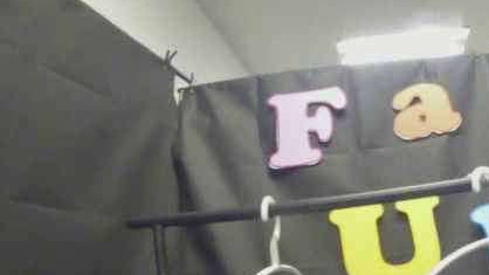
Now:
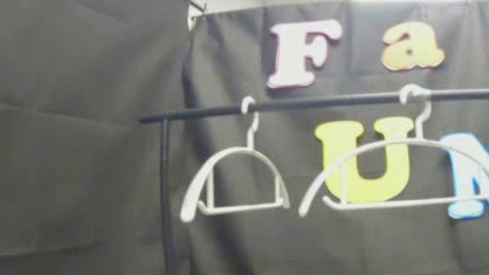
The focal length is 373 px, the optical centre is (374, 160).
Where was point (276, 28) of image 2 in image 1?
[273, 100]
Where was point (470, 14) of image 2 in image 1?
[481, 69]
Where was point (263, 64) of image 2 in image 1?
[263, 143]
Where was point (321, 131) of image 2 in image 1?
[336, 216]
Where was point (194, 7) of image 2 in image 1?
[180, 78]
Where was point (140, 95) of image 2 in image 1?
[128, 182]
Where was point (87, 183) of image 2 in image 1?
out of view
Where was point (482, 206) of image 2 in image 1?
out of view
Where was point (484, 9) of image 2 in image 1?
out of view
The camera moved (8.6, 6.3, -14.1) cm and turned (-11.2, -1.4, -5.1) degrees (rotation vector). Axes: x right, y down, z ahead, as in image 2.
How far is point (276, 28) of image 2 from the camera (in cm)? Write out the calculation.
In image 1: (273, 100)
Lens distortion: too large to triangulate
Depth ≈ 143.7 cm
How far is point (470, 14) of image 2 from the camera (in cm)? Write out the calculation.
In image 1: (481, 69)
Lens distortion: too large to triangulate
Depth ≈ 137.3 cm
